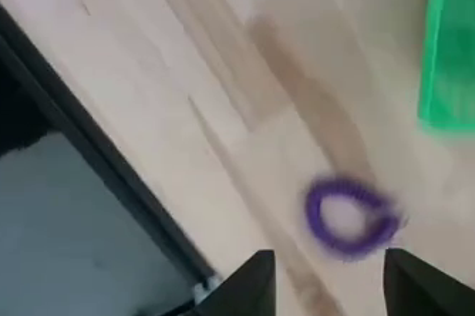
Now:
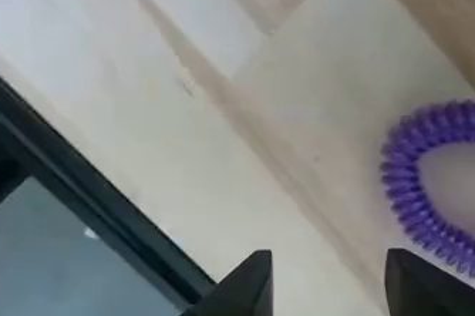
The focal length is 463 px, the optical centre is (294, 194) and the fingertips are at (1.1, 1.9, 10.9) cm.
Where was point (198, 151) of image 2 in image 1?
[205, 180]
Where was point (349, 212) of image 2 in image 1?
[275, 216]
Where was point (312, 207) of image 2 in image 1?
[261, 214]
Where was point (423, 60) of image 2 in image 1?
[318, 158]
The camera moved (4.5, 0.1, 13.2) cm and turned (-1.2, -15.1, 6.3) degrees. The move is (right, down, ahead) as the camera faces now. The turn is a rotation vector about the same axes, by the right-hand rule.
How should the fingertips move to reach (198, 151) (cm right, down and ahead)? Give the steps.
Same point in image 1: (205, 180)
Lens distortion: small
Corrected for the turn = (205, 180) rotated by (1.2, 15.1, -6.3) degrees = (326, 174)
Parallax in x = 326 − 198 = 128 px
Pixels from centre = 326 − 294 = 32 px
Depth = (focal length × move right − pixels from centre × move ahead) / parallax = (463 × 4.5 − 32 × 13.2) / 128 = (2083.5 − 422.4) / 128 = 1661.1 / 128 = 13.0 cm
Right of the camera = (x − centre x) × depth / focal length = (198 − 294) × 13.0 / 463 = -2.7 cm
Down from the camera = (y − centre y) × depth / focal length = (151 − 194) × 13.0 / 463 = -1.2 cm
Offset = (right, down, depth) − fingertips = (-2.7, -1.2, 13.0) − (1.1, 1.9, 10.9) = (-3.8, -3.1, 2.1) cm
Would closing now pinch that exact spot? no
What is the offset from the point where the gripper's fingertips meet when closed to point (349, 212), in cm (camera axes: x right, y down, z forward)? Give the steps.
Same point in image 1: (275, 216)
Lens distortion: small
Corrected for the turn = (275, 216) rotated by (1.2, 15.1, -6.3) degrees = (401, 202)
Parallax in x = 401 − 349 = 52 px
Pixels from centre = 401 − 294 = 107 px
Depth = (focal length × move right − pixels from centre × move ahead) / parallax = (463 × 4.5 − 107 × 13.2) / 52 = (2083.5 − 1412.4) / 52 = 671.1 / 52 = 12.9 cm
Right of the camera = (x − centre x) × depth / focal length = (349 − 294) × 12.9 / 463 = 1.5 cm
Down from the camera = (y − centre y) × depth / focal length = (212 − 194) × 12.9 / 463 = 0.5 cm
Offset = (right, down, depth) − fingertips = (1.5, 0.5, 12.9) − (1.1, 1.9, 10.9) = (0.4, -1.4, 2.0) cm
Would closing now pinch that exact spot? no
